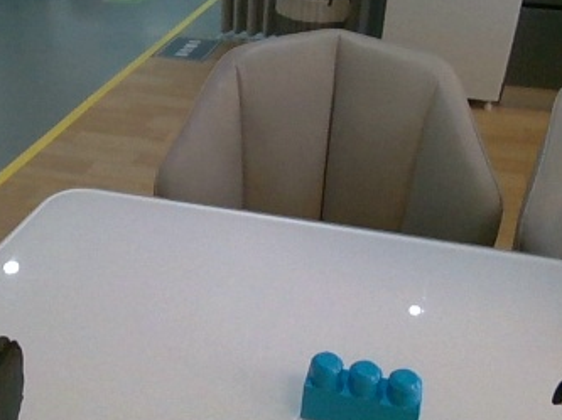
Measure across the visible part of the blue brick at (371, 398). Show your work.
True span ≈ 9.3 cm
Edge pixels: (304, 383), (419, 409)
Span in pixels = √((419 − 304)² + (409 − 383)²) = 118 px
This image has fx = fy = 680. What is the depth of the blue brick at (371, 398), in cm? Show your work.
Distance = focal length × true span / span in pixels = 680 × 9.3 / 118 = 53.6 cm
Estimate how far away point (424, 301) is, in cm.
74.0
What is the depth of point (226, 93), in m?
0.920
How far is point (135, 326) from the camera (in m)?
0.689
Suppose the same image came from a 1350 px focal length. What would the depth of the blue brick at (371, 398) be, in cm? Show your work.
Distance = focal length × true span / span in pixels = 1350 × 9.3 / 118 = 106.4 cm
